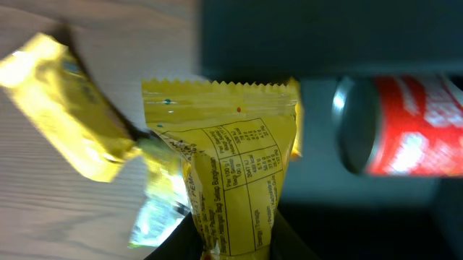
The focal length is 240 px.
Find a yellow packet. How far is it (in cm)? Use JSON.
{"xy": [51, 89], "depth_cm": 16.9}
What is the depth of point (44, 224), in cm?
26.1
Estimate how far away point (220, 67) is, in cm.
18.3
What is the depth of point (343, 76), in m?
0.180
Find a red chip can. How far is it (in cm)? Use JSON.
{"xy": [398, 113], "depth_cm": 12.4}
